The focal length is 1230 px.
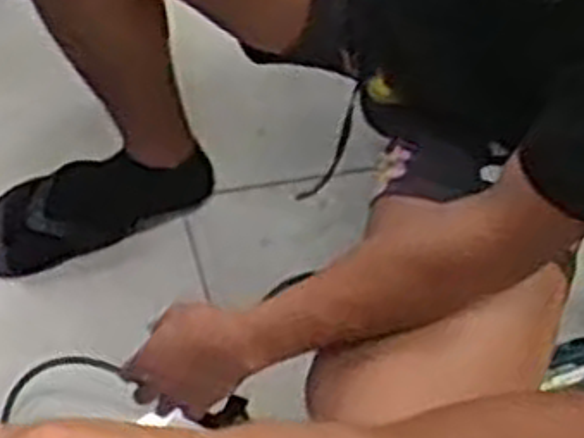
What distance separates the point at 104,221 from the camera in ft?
4.315

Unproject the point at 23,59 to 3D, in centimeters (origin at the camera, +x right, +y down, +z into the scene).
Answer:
(-31.7, -18.7, 142.9)

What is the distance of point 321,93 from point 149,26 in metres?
0.290

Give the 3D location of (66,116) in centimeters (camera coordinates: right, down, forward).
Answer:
(-25.6, -11.6, 138.3)

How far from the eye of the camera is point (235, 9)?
43.53 inches

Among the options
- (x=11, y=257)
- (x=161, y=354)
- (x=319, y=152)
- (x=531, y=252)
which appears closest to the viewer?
(x=531, y=252)

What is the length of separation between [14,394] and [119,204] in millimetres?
237

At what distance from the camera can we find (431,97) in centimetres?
115.2

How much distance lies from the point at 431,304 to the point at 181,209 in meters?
0.443

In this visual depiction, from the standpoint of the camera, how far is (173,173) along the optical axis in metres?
1.322

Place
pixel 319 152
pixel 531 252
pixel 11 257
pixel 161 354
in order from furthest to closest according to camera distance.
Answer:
pixel 319 152 > pixel 11 257 > pixel 161 354 > pixel 531 252

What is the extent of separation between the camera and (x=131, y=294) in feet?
4.284

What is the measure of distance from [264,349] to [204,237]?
1.097ft

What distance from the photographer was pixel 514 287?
0.985 metres

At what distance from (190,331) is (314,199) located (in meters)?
0.327

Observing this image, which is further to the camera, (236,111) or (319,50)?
(236,111)

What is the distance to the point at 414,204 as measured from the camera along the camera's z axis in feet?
3.401

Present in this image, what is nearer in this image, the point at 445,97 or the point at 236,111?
the point at 445,97

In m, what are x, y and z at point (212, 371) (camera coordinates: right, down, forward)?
(-0.068, 0.129, 1.057)

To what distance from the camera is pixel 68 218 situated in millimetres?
1305

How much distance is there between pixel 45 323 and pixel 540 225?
568mm

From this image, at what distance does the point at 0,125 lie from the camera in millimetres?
1393

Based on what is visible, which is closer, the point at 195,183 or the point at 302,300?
the point at 302,300
